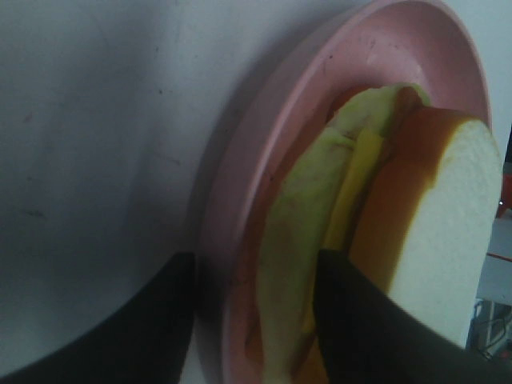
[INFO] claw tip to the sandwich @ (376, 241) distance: 49 mm
